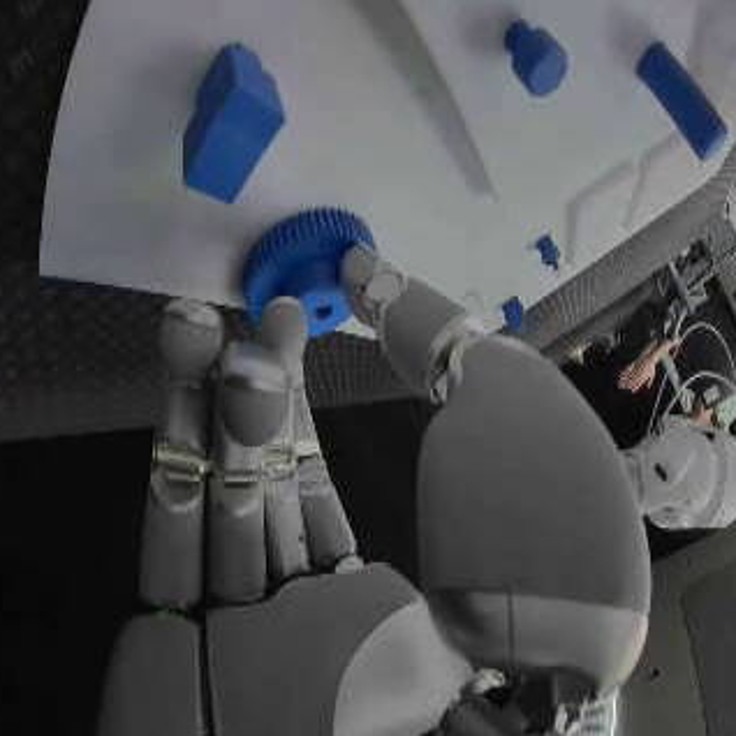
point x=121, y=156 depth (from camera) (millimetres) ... 62
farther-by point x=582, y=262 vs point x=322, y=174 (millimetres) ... 181
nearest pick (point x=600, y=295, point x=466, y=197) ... point x=466, y=197
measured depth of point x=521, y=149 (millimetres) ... 108
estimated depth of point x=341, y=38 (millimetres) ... 64
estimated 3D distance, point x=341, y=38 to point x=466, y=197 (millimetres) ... 92
